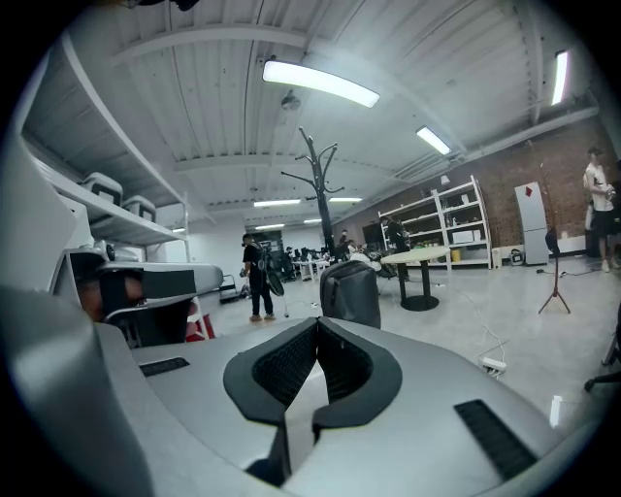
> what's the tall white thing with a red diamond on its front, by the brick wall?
looks like a fridge
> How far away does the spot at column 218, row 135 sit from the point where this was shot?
About 155 cm.
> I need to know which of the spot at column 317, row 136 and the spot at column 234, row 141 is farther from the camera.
The spot at column 317, row 136.
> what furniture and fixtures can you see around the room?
shelves, a round-topped table, a coat stand, ceiling lights
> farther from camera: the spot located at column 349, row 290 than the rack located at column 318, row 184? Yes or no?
No.
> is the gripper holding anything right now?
no, it doesn't look like it's holding anything.
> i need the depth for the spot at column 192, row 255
About 403 cm.
